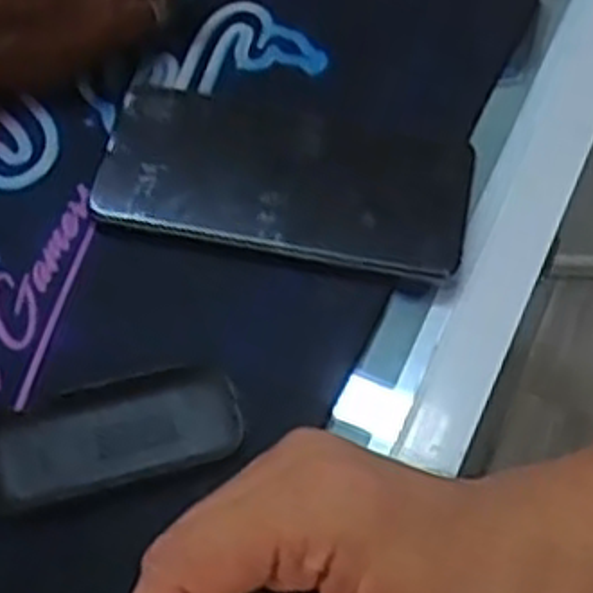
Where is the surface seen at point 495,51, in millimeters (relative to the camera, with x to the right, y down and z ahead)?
(101, -125, 541)

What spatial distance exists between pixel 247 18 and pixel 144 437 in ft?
0.76

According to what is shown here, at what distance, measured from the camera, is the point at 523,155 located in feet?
1.66

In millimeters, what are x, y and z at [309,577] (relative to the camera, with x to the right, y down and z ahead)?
(4, 74, 281)

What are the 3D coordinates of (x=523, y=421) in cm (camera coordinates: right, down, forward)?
(33.7, 18.5, 157.4)

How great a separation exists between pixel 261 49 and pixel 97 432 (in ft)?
0.71

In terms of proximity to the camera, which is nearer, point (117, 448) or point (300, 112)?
point (117, 448)

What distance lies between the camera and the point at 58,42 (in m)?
0.50

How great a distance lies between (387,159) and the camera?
1.640 feet

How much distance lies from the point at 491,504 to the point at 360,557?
2.27 inches

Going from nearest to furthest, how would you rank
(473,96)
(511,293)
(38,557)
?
(38,557), (511,293), (473,96)

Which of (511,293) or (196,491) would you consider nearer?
(196,491)

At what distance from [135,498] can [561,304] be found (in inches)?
52.57

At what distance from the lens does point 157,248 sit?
19.09 inches

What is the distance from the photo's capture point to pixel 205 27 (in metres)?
0.54

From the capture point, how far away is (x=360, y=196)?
1.602ft

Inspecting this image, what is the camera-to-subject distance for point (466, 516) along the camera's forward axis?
0.975 ft

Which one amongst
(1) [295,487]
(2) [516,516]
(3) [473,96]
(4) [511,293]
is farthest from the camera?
(3) [473,96]

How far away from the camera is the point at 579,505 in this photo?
0.32 meters

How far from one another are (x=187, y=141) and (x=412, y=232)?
0.375ft

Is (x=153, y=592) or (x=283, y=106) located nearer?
(x=153, y=592)

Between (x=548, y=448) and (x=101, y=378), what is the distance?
1229mm

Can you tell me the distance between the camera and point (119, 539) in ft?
1.36
